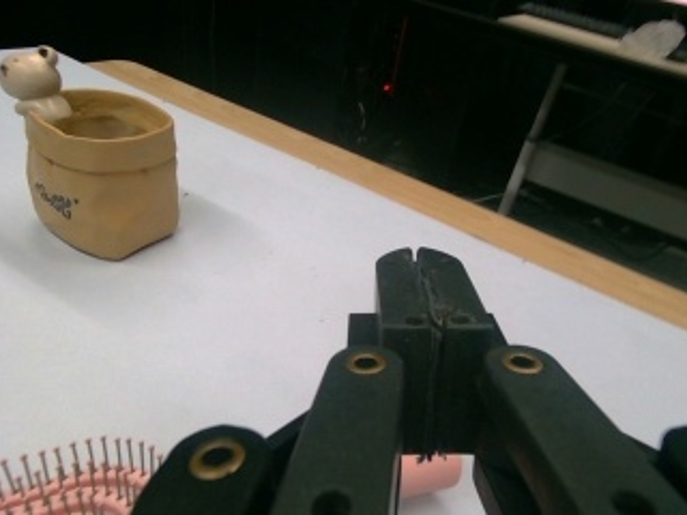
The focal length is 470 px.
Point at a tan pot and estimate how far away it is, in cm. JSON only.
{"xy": [101, 153], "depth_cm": 23.9}
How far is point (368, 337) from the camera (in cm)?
8.3
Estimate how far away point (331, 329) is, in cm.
26.6
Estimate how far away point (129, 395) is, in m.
0.207
